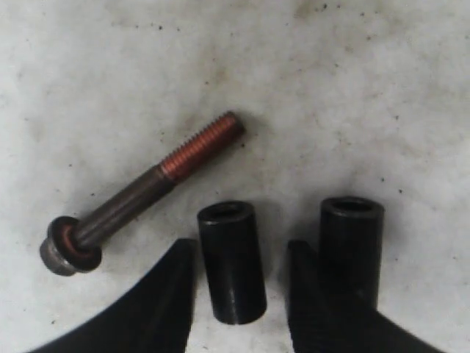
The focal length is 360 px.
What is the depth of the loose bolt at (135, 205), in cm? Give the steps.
Physical size ~ 6.3 cm
Edge pixels: (44, 263), (217, 154)
Size in pixels = sqrt((217 - 44)**2 + (263 - 154)**2) = 204 px
Depth = focal length * physical size / size in pixels = 360 * 6.3 / 204 = 11.1 cm
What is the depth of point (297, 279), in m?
0.108
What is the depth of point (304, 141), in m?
0.112
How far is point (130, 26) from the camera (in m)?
0.109
